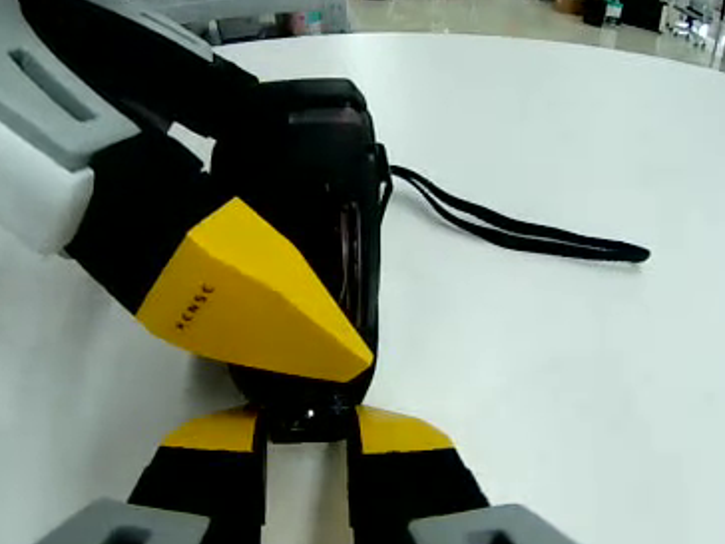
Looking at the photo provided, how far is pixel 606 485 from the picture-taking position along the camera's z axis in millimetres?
112

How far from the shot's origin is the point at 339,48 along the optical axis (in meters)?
0.357

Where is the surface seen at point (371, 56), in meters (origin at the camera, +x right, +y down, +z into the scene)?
(0.012, -0.189, 0.340)

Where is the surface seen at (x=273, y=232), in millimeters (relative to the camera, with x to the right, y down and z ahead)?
(-17, -7, 78)

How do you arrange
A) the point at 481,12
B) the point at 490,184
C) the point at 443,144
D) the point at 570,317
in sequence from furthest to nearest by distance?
1. the point at 481,12
2. the point at 443,144
3. the point at 490,184
4. the point at 570,317

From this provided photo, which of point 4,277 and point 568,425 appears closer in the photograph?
point 568,425

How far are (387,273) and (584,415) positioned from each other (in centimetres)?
9.7

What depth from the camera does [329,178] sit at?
9.2cm

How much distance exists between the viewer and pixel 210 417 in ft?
0.317

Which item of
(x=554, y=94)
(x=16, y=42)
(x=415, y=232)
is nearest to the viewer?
(x=16, y=42)

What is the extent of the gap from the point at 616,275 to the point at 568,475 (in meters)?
0.097

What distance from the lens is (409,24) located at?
9.053 feet

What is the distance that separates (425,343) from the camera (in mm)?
152

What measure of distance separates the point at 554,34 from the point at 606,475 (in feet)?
11.875

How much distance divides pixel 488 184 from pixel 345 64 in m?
0.188

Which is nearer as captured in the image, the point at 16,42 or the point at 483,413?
the point at 16,42

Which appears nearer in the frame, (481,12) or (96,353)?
(96,353)

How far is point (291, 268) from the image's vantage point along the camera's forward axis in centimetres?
7.7

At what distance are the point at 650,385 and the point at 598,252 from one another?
0.067 metres

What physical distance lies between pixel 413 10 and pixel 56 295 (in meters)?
3.667

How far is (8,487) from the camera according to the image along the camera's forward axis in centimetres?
9.7

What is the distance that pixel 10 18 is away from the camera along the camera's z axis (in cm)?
5.9

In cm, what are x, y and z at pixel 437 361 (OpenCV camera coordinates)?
(2.7, 3.2, 14.7)
